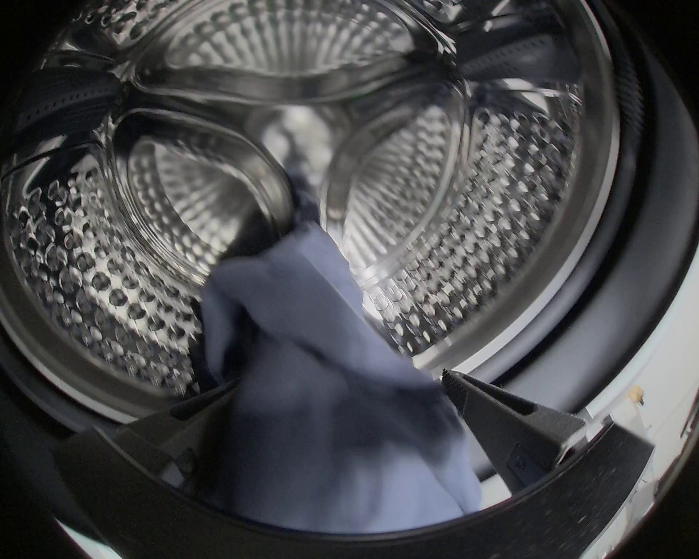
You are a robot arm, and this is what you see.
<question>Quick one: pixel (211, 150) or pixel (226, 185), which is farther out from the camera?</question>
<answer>pixel (226, 185)</answer>
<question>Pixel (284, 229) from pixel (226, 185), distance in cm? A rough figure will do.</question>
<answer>9</answer>
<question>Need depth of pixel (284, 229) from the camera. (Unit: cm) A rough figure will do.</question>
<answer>23</answer>
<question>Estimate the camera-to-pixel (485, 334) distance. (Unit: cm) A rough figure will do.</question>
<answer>24</answer>
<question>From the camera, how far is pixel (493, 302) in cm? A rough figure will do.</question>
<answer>24</answer>
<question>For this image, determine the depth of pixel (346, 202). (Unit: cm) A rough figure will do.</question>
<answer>23</answer>
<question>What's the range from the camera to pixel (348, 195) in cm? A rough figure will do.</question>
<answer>23</answer>
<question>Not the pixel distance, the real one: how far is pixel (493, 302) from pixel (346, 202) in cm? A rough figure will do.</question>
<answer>26</answer>
